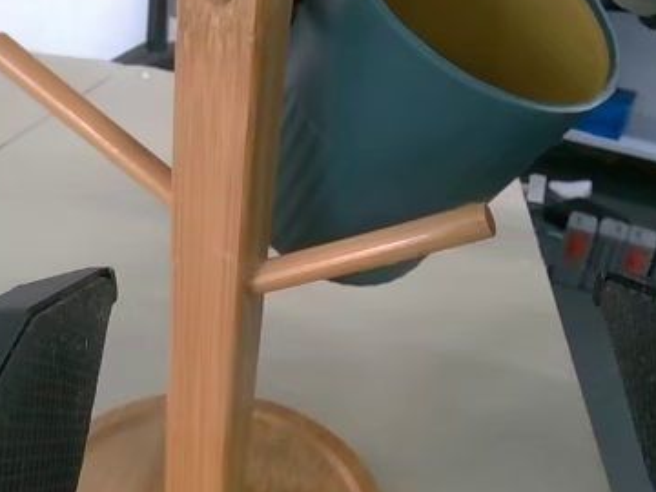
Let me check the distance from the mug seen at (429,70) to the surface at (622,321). About 7.8 cm
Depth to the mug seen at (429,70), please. About 15.8 cm
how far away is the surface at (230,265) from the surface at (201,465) About 7.2 cm
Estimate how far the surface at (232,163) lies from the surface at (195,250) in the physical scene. About 2.8 cm
